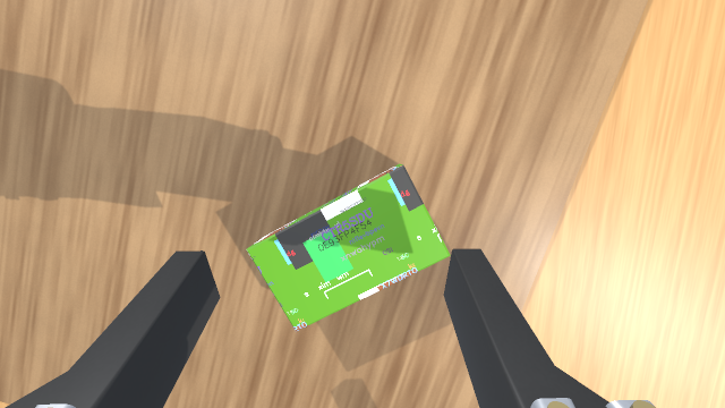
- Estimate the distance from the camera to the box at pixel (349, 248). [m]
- That's 0.124 m.
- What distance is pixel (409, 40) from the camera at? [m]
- That's 0.133 m.
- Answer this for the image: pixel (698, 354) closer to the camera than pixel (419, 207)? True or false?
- false
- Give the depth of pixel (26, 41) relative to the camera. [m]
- 0.140 m or so.
